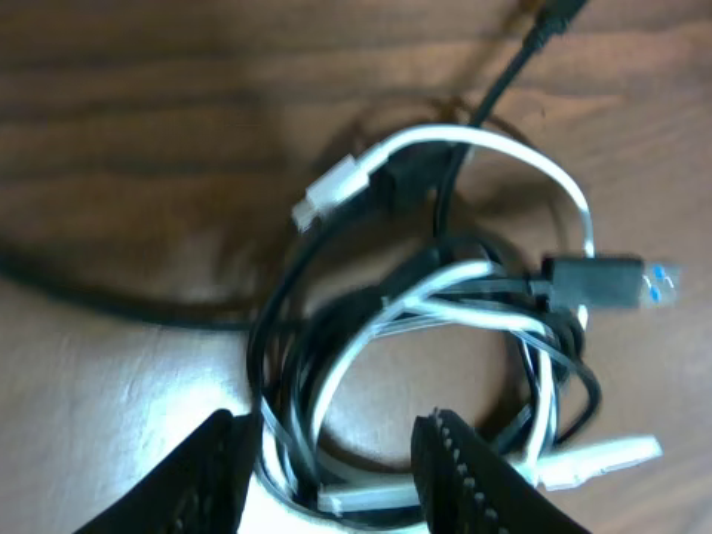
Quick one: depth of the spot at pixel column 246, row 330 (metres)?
Its depth is about 0.14 metres.

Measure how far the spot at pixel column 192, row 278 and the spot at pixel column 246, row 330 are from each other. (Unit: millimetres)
The distance is about 21 millimetres.

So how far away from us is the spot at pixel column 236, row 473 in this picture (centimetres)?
Depth: 9 centimetres.

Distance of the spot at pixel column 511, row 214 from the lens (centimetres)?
Looks like 16 centimetres.

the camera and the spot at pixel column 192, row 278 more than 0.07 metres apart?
Yes

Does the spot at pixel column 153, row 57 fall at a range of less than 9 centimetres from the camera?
No

